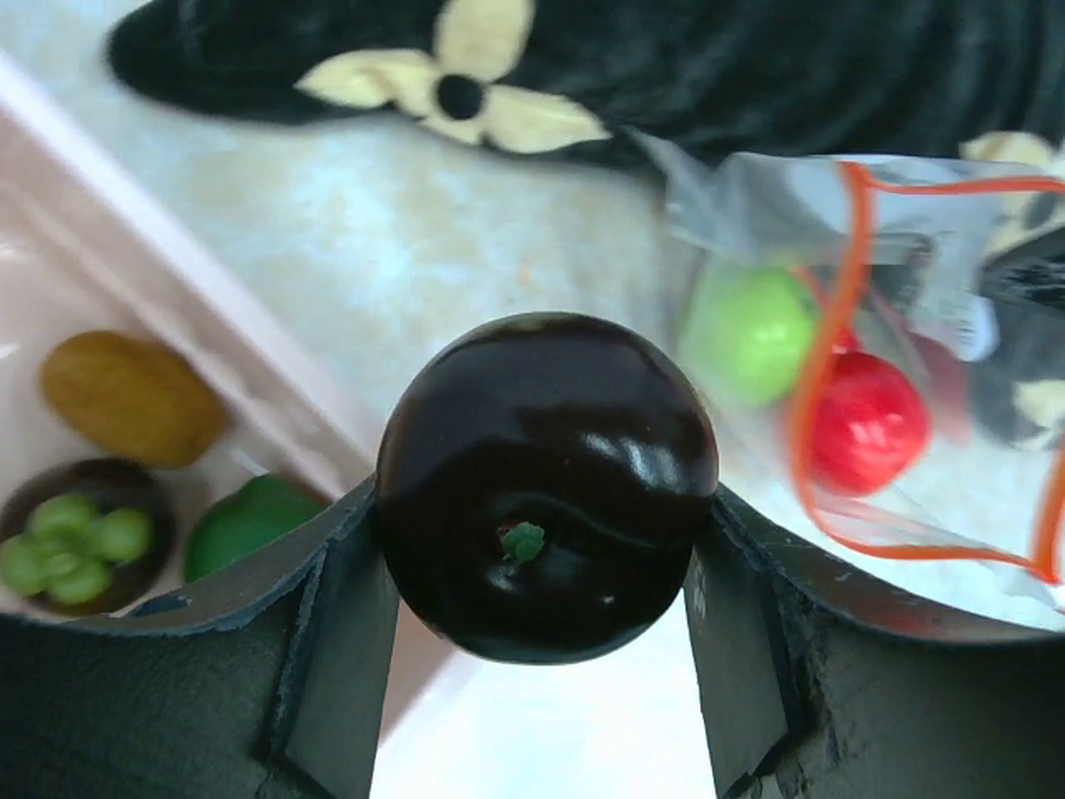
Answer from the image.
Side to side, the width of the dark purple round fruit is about 0.057 m.
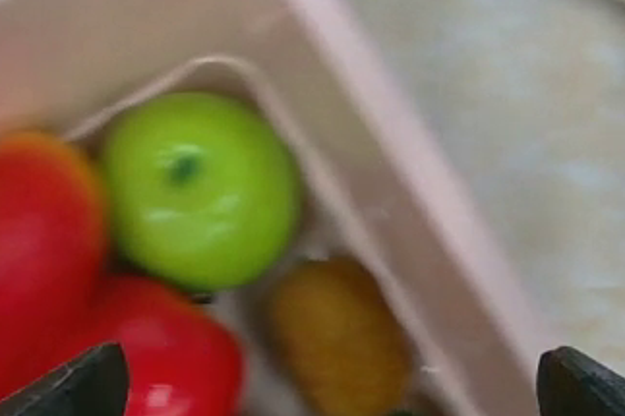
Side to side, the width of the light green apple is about 0.071 m.
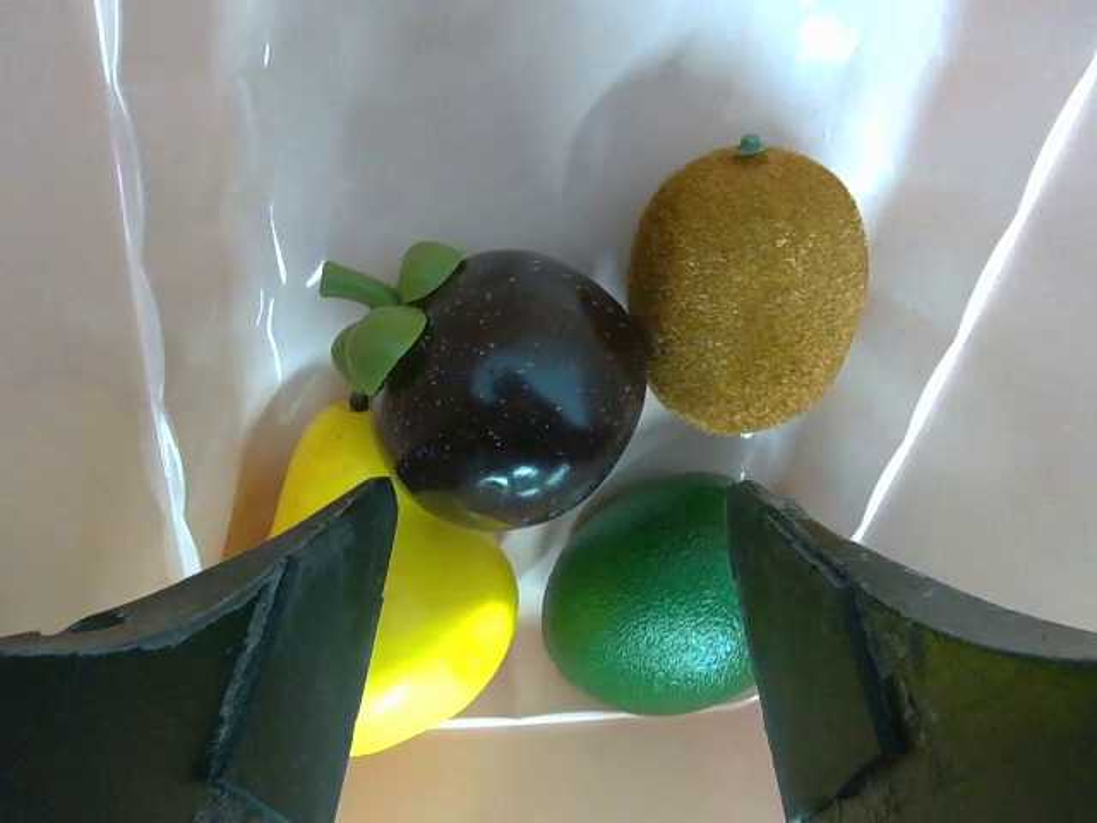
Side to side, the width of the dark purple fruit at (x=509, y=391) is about 0.052 m.
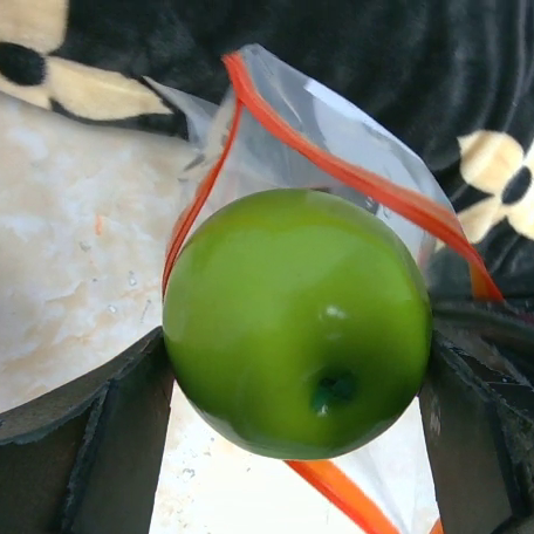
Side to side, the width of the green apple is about 0.070 m.
